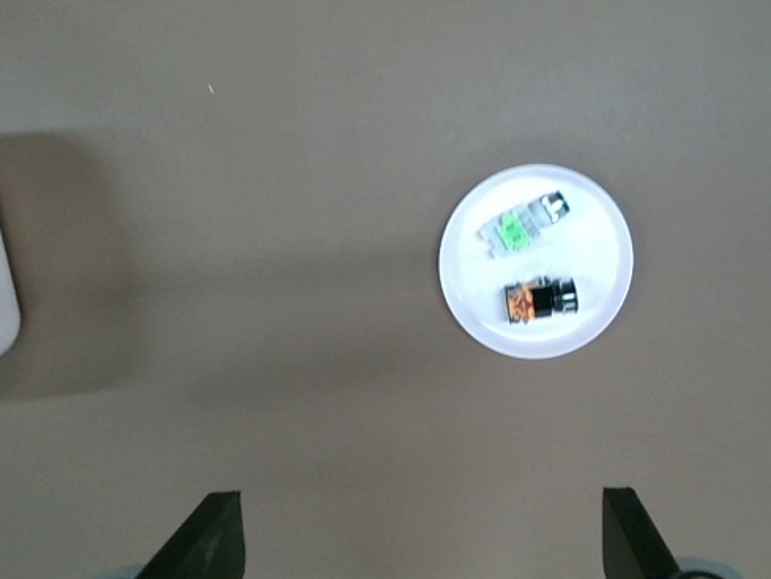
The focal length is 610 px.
Input: How wide should I open the fingers to get around the white plate at 590,248?
a. 1.303 m
b. 0.354 m
c. 0.679 m
d. 0.184 m
Output: d.
Input: What is the distance between the camera and the white plate at 590,248?
a. 1.068 m
b. 0.329 m
c. 0.592 m
Output: c.
